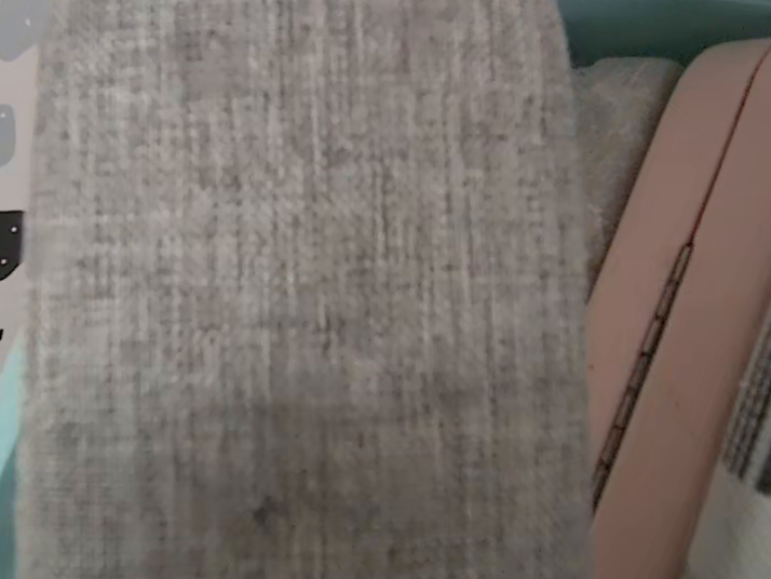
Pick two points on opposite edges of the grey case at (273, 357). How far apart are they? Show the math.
True size: about 5.5 cm
Edges: (26, 357), (585, 357)
Size in the image = 585 - 26 = 559 px
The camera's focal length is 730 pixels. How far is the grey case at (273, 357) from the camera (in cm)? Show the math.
Distance from the camera = focal length * true size / size in the image = 730 * 5.5 / 559 = 7.2 cm
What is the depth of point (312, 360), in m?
0.070
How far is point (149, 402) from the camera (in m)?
0.069
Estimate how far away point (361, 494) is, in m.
0.069
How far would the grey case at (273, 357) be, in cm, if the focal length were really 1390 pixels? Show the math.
Distance from the camera = focal length * true size / size in the image = 1390 * 5.5 / 559 = 13.7 cm
